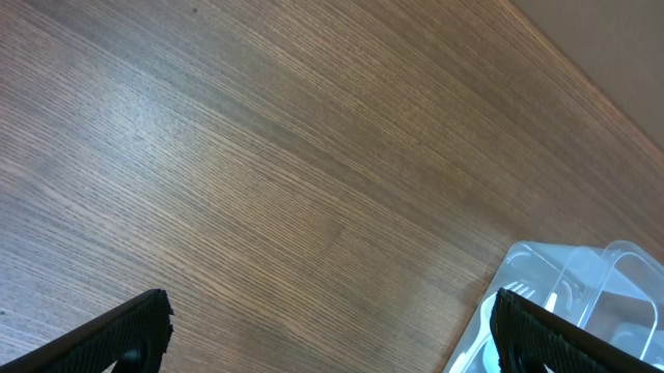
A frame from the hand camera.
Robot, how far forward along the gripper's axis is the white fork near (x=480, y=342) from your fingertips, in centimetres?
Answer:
15.0 cm.
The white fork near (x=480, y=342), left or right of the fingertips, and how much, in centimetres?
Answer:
14.0 cm right.
